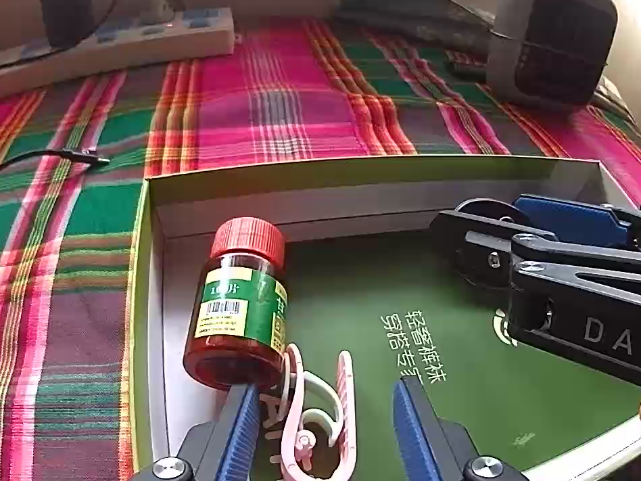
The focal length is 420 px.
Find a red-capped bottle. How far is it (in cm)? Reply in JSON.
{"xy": [235, 341], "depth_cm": 11.6}
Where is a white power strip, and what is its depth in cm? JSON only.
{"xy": [119, 44], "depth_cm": 27.9}
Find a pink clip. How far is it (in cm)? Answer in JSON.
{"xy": [295, 439], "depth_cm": 11.1}
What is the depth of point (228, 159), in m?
0.22
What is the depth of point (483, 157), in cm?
18.2
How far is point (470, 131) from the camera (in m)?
0.27
